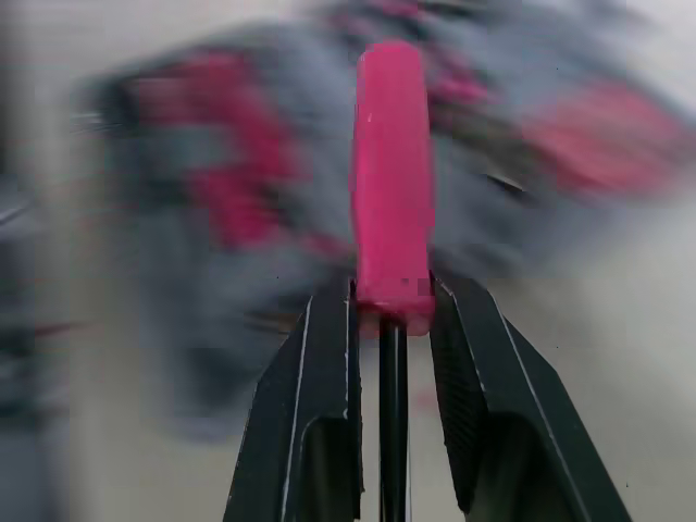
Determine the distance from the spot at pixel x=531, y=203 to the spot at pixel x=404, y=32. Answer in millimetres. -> 115 millimetres
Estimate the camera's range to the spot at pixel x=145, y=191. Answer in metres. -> 0.183 metres
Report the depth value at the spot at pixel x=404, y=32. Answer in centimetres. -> 21.8 centimetres
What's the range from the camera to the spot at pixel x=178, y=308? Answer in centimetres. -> 15.7 centimetres
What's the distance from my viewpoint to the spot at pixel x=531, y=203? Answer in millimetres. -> 170 millimetres
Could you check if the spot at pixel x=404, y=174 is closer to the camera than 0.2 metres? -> yes
